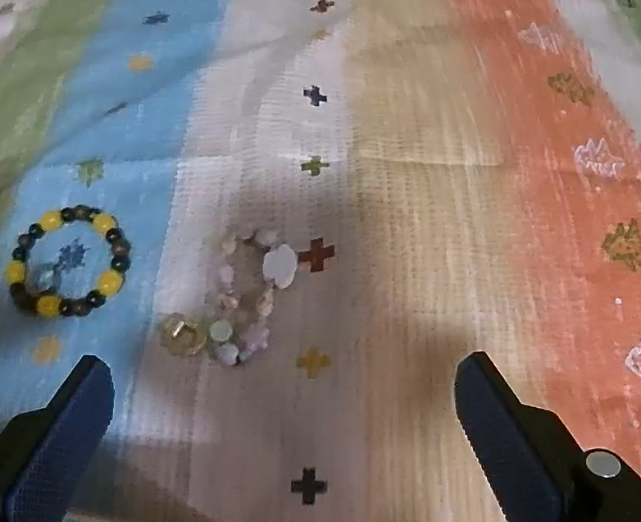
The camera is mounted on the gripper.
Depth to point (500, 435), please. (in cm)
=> 9.2 centimetres
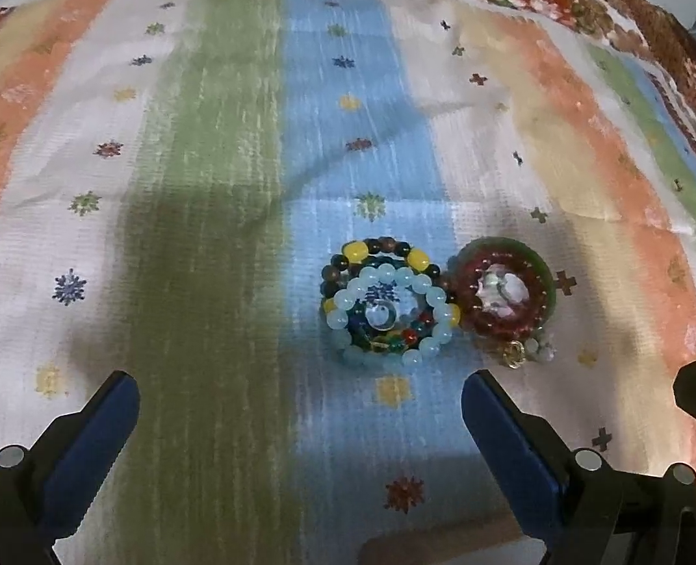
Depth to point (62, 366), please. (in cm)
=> 17.3 centimetres
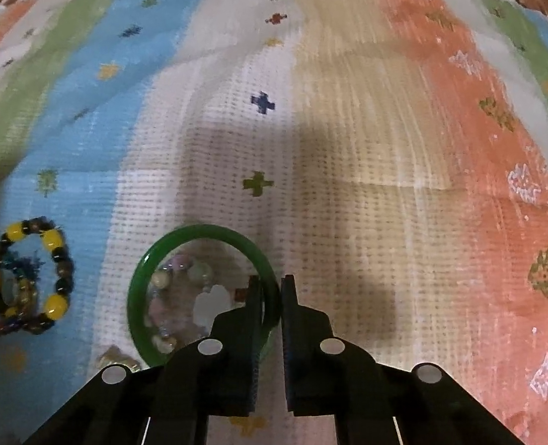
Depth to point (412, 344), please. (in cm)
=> 13.1 centimetres
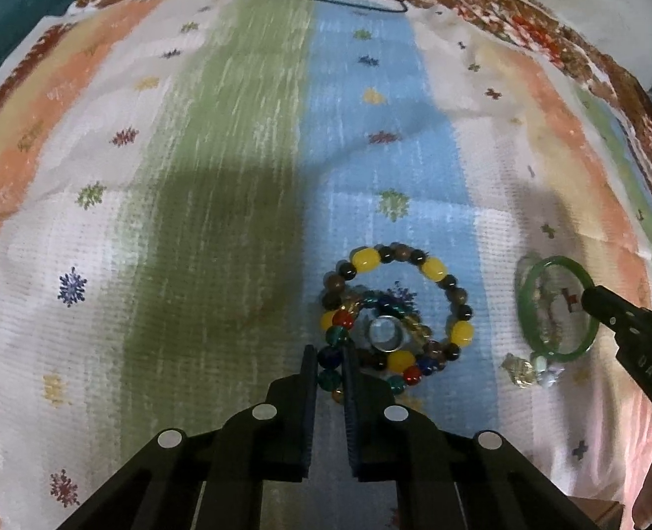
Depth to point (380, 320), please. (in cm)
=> 15.4 centimetres
